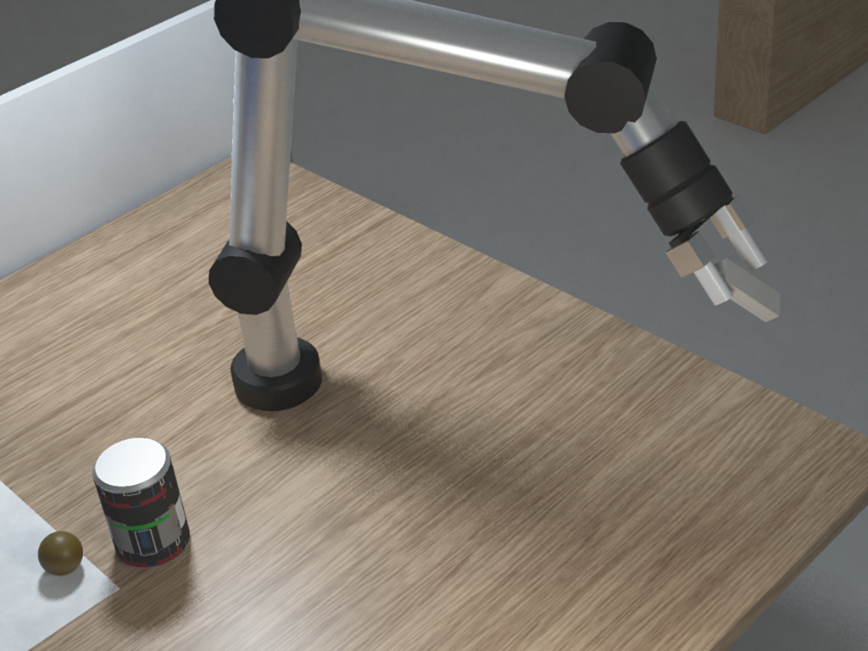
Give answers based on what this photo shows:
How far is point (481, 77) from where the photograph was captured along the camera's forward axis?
4.282 ft

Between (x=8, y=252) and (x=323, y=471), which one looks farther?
(x=8, y=252)

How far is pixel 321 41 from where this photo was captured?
1.283 meters

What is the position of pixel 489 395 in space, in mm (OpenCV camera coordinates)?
(60, 76, 1537)

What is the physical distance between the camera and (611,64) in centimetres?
127.4

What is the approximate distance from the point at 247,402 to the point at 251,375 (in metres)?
0.030

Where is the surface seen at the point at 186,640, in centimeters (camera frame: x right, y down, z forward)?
(-22.7, 28.9, 129.5)

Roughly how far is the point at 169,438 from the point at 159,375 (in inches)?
4.42

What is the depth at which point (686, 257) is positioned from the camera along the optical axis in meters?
1.300

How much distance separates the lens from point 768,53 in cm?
315.4

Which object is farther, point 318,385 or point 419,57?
point 318,385

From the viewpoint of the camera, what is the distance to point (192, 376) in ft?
5.259

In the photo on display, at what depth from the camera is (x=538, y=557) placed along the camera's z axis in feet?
4.404

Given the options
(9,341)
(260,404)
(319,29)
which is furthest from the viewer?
(9,341)

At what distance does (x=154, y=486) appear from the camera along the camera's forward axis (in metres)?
1.313

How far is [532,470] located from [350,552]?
0.208 metres

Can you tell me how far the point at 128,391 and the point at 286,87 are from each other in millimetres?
450
